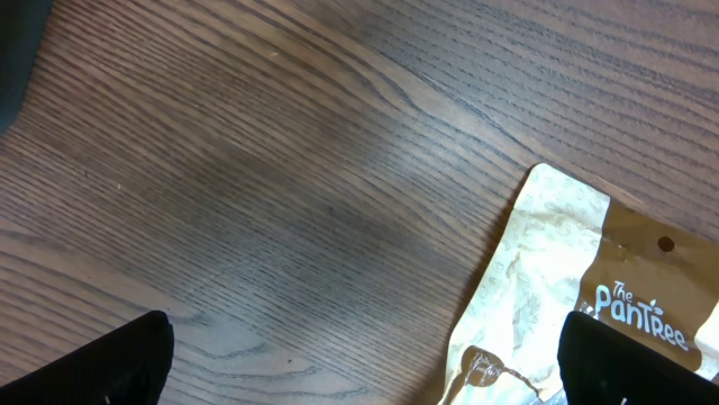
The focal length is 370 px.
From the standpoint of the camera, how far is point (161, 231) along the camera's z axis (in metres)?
0.190

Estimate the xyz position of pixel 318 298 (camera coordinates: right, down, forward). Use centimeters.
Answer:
(-2.3, 5.2, 19.8)

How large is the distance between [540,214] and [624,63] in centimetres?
8.2

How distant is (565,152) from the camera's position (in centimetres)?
18.2

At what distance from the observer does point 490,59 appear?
17.3 centimetres

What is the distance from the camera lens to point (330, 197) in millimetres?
186

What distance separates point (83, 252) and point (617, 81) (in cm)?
28.5

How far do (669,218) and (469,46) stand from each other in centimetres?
13.9

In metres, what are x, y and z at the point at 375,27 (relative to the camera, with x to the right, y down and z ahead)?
(0.007, -0.082, 0.170)

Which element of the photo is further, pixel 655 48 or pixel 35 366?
pixel 35 366

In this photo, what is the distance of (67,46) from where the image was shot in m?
0.170

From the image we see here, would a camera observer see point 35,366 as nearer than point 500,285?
No

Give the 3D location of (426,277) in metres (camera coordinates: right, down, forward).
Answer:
(0.035, 0.040, 0.196)

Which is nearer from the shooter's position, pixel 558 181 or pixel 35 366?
pixel 558 181

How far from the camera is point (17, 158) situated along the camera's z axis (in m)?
0.181

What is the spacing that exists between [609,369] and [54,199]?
23.9 cm

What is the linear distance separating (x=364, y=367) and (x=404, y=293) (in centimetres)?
5.1

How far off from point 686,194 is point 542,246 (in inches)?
3.25

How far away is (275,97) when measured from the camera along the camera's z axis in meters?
0.176

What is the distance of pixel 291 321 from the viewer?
0.201 metres

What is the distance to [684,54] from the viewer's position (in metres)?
0.173
